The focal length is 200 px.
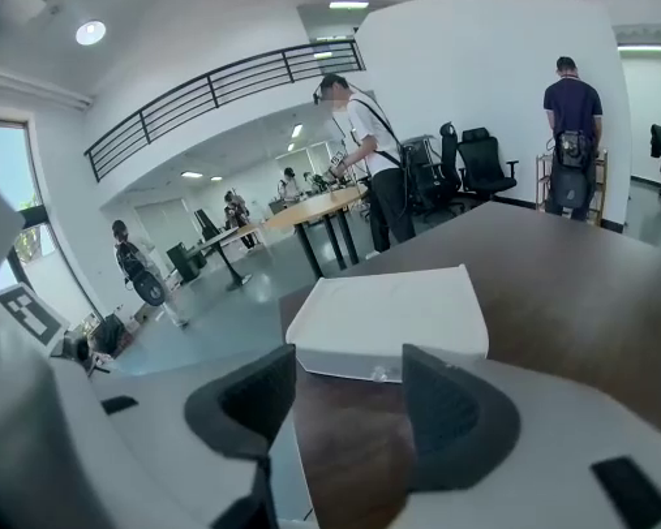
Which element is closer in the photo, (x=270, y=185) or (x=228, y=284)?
(x=228, y=284)

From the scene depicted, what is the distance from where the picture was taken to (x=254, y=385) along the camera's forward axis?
6.7cm

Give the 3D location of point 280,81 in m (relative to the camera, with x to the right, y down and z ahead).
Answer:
(-1.062, -3.568, 2.959)

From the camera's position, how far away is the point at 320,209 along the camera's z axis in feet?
4.984

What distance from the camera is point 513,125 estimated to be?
137.3 cm

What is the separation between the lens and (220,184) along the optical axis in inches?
178.51

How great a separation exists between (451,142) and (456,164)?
1.011ft

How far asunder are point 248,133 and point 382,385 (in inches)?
189.89

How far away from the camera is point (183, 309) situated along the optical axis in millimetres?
2896

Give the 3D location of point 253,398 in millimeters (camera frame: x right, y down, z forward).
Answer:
(-29, 50, 65)

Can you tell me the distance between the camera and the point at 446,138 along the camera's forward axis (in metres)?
2.007

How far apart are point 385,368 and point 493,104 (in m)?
2.977

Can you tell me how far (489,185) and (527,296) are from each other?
2265mm

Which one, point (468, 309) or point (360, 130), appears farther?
point (360, 130)

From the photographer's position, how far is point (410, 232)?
4.812ft

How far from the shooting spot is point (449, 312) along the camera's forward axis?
21.6cm

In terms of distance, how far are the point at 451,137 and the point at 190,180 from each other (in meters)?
5.714

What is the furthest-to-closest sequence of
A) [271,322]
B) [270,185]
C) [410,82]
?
[270,185]
[410,82]
[271,322]

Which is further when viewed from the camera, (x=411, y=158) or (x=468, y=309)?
(x=411, y=158)

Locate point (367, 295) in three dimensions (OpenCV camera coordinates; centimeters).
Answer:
(5.7, 4.9, 30.4)

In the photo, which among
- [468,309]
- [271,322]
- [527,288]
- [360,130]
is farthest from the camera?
[271,322]

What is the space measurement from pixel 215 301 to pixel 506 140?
4.418 m

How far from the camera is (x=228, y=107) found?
115.70 inches
